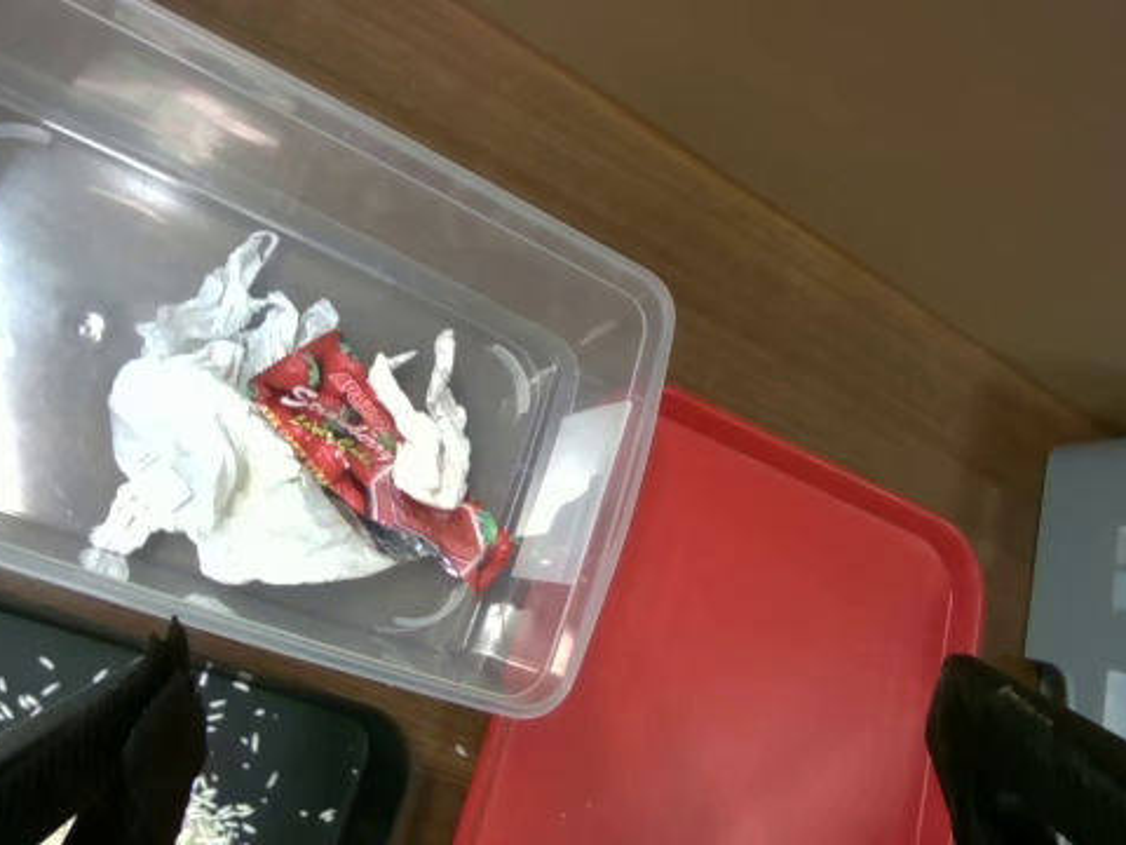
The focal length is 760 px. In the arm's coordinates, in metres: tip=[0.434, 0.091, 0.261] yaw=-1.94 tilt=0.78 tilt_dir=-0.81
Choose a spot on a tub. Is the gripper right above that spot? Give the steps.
Tub: pixel (613, 353)
Going straight down, the gripper lands at: (327, 626)
Gap right in the image ≈ 0.110 m
Gap up in the image ≈ 0.123 m
Image right, in the arm's axes = (cos(yaw), sin(yaw)) = (cos(-1.94), sin(-1.94)) = (-0.361, -0.933)
Image up, in the arm's axes = (-sin(yaw), cos(yaw)) = (0.933, -0.361)
Move = gap right · image right + gap up · image up = 0.110 · (-0.361, -0.933) + 0.123 · (0.933, -0.361) = (0.075, -0.147) m
Target = tip + move = (0.434, 0.091) + (0.075, -0.147) = (0.509, -0.056) m
Length of the move = √(0.075² + (-0.147)²) = 0.165 m
Lined up (within 0.02 m)? 0.165 ≥ 0.02, so no
